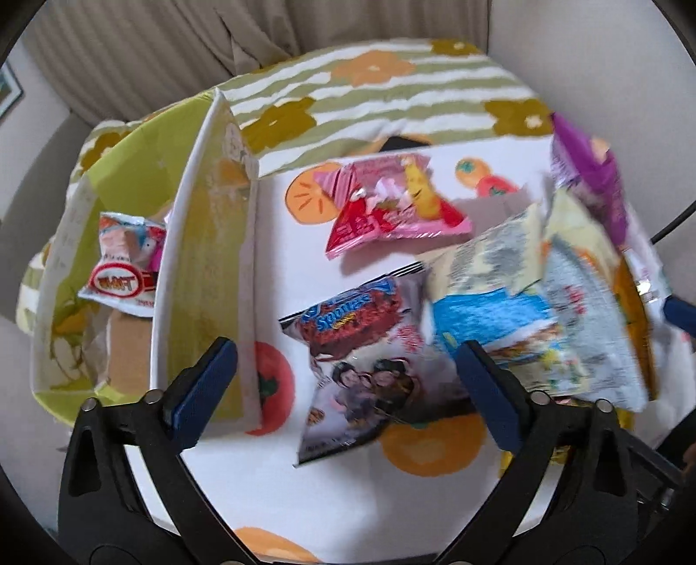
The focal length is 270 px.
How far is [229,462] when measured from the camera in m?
0.197

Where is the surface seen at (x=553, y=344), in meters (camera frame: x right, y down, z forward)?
(0.117, 0.042, 0.115)

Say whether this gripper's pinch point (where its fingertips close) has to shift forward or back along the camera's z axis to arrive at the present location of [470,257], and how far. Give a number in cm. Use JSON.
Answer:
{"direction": "forward", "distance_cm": 2.9}

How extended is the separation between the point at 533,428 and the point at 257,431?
0.235 meters

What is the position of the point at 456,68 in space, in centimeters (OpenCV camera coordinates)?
(38.5, -72.1, 68.7)

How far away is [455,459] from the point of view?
16.8 centimetres

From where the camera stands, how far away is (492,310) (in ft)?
0.453

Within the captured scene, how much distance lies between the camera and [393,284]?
178mm

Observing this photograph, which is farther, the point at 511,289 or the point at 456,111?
the point at 456,111

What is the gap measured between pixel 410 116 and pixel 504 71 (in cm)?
51.5

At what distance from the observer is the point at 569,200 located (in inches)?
6.62

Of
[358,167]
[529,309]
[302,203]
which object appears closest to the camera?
[529,309]

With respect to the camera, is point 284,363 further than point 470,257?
Yes

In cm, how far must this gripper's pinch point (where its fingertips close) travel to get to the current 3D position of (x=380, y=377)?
3.5

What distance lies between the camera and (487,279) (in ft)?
0.480

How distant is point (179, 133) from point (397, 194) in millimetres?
271

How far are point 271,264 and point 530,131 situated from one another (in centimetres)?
72.8

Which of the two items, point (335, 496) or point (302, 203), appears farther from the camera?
point (302, 203)

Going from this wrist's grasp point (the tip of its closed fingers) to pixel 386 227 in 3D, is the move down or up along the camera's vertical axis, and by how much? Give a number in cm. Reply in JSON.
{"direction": "up", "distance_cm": 7.0}

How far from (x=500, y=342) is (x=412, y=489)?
15.0 cm

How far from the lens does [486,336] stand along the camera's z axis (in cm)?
13.5

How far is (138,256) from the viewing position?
0.782 ft

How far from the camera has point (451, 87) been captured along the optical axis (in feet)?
2.123

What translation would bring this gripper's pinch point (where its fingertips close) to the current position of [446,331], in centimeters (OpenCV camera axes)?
(5.9, 0.2, 1.8)

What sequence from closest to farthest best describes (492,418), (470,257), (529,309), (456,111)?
(492,418) → (529,309) → (470,257) → (456,111)

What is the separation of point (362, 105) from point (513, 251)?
2.301 ft

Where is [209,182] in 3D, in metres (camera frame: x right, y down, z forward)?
(-0.113, -0.072, 0.187)
